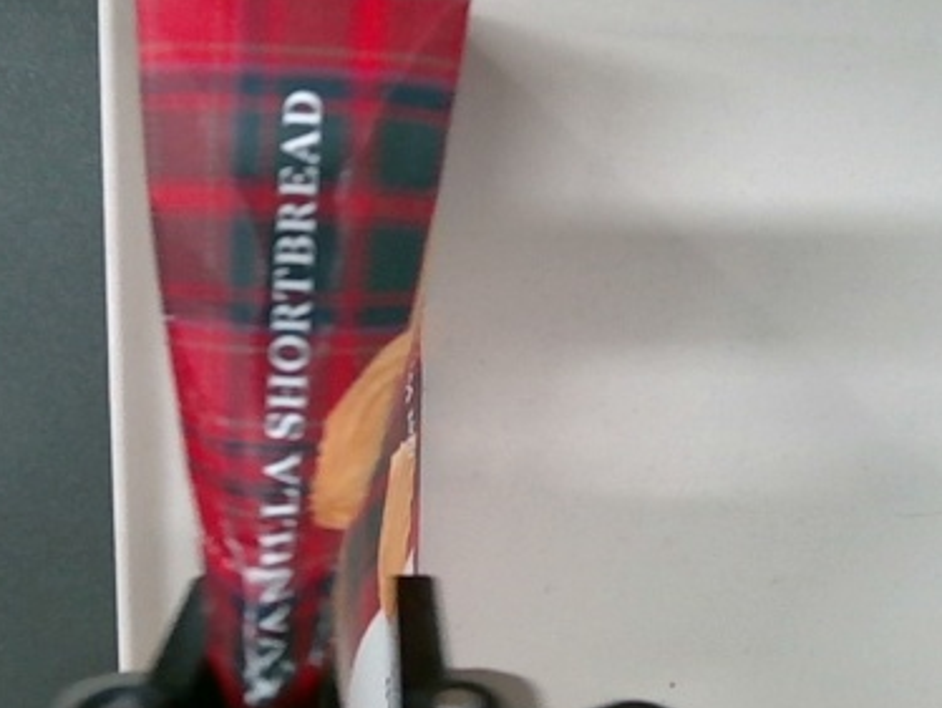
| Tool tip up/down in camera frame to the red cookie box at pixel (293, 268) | Up |
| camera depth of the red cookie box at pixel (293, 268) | 11cm |
